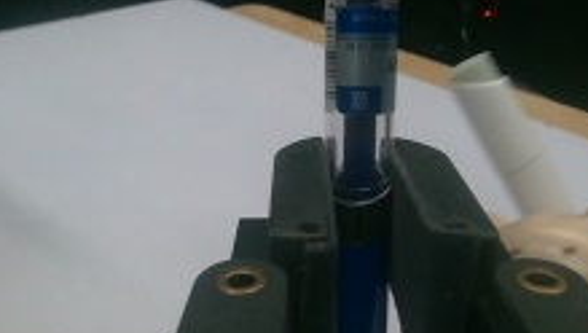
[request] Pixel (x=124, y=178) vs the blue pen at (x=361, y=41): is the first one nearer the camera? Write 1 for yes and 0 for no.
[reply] 0
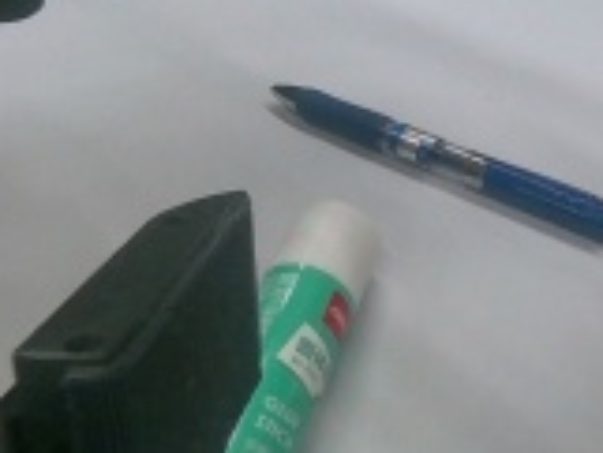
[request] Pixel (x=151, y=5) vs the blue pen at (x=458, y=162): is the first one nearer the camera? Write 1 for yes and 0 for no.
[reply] 0
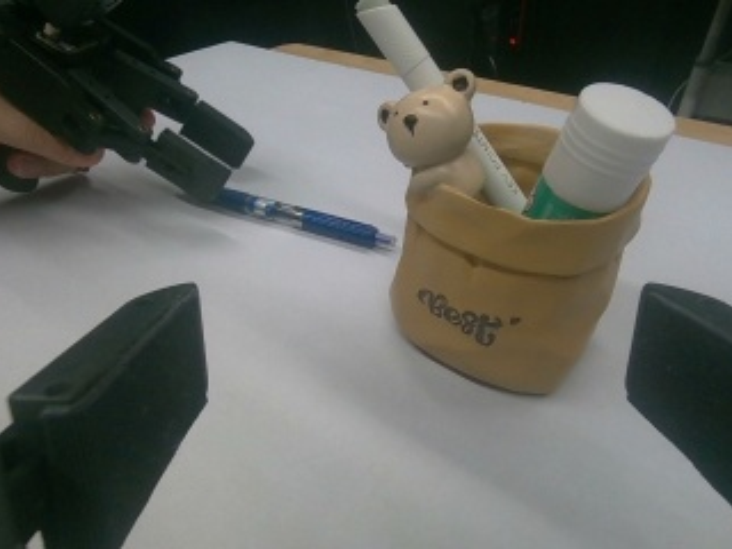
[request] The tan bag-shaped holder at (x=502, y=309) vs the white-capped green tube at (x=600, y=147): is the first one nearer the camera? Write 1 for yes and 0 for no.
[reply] 0
